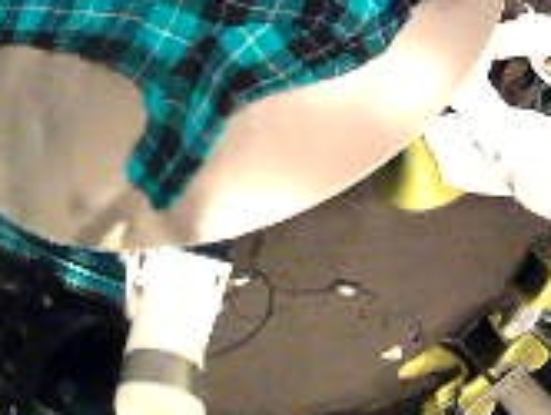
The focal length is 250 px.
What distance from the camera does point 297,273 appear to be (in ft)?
4.16

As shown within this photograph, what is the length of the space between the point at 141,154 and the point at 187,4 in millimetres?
126

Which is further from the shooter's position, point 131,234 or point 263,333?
point 263,333

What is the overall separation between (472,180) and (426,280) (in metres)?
1.23

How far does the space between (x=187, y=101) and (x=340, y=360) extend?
2025 millimetres

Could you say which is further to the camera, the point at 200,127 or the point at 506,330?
the point at 506,330

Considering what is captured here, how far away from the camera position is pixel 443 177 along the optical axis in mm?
587

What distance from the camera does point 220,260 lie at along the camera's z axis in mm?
348

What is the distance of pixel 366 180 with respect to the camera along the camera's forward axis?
3.566ft

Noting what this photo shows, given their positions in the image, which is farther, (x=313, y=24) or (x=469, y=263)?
(x=469, y=263)

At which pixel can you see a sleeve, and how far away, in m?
(207, 121), 0.200 m

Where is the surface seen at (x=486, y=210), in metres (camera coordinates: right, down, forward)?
(1.386, 0.047, 1.276)

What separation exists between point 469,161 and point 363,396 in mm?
2678

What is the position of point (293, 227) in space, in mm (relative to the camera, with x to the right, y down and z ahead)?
(80, 92, 1149)

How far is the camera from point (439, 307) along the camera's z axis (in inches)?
64.03

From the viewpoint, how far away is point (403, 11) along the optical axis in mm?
164

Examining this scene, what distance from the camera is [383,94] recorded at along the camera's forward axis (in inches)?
8.53

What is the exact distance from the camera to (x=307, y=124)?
22.5 cm
